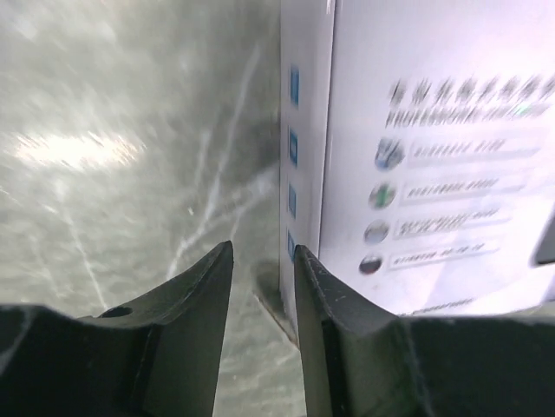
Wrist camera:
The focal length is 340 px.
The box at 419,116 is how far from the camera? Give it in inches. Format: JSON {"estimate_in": 5.7}
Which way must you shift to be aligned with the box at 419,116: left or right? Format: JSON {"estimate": "right"}
